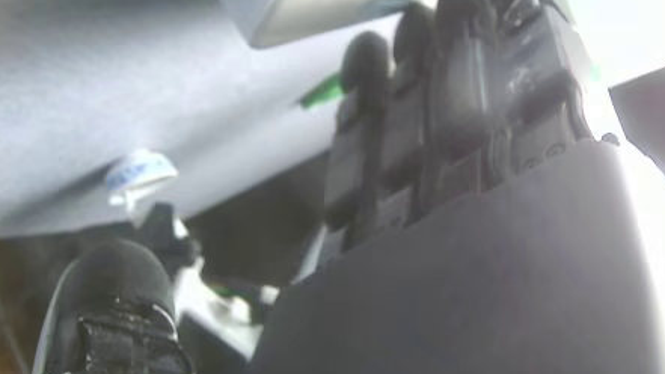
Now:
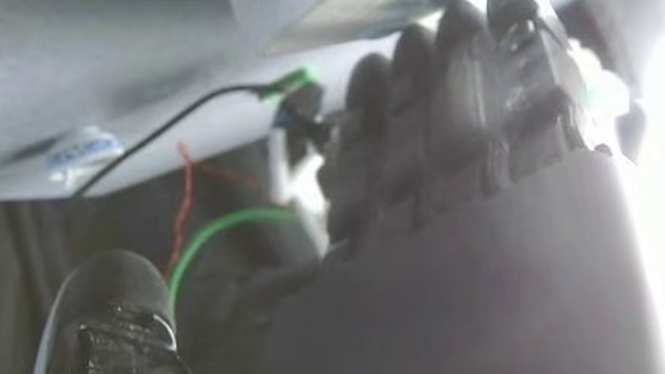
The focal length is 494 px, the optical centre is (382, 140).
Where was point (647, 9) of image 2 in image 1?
out of view
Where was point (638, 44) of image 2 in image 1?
out of view
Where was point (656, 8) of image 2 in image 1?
out of view
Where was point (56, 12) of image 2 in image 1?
[57, 29]
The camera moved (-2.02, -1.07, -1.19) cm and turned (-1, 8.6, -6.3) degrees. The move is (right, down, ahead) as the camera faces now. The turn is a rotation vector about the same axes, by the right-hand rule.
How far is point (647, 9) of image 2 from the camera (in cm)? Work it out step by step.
Match in image 1: out of view, so can't triangulate
Estimated depth ≈ 52.1 cm
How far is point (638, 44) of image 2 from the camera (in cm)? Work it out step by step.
Match in image 1: out of view, so can't triangulate
Estimated depth ≈ 54.6 cm
